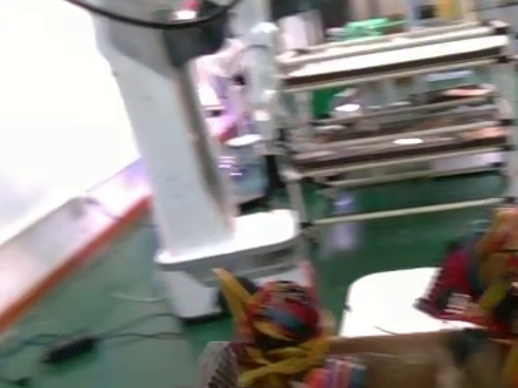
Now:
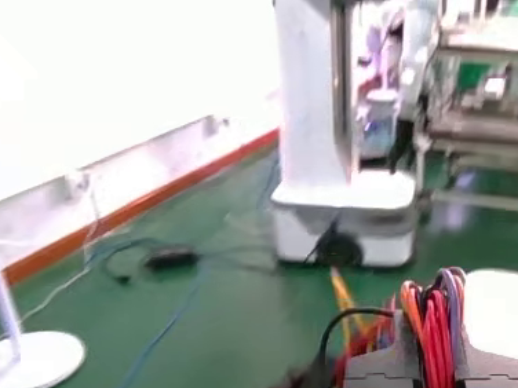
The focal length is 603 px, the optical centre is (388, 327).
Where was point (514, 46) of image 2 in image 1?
[354, 66]
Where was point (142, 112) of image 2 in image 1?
[0, 209]
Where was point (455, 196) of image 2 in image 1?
[338, 216]
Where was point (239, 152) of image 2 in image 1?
[112, 227]
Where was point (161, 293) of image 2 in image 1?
[67, 385]
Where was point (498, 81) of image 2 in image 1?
[349, 103]
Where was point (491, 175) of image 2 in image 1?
[367, 190]
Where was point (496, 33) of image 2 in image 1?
[335, 58]
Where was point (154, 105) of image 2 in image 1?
[12, 199]
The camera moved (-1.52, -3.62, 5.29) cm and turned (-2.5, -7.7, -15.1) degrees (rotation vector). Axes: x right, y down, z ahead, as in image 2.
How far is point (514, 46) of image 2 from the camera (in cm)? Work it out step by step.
Same point in image 1: (354, 66)
Lens distortion: small
With the camera's turn undone = (354, 66) rotated by (2.5, 7.7, 15.1) degrees = (509, 43)
Shift in x = 509 - 514 = -5 px, too small to triangulate
Depth: about 270.4 cm
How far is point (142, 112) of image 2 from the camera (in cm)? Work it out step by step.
Same point in image 1: (0, 209)
Lens distortion: small
With the camera's turn undone = (0, 209) rotated by (2.5, 7.7, 15.1) degrees = (145, 109)
Shift in x = 145 - 142 = 3 px, too small to triangulate
Depth: about 324.4 cm
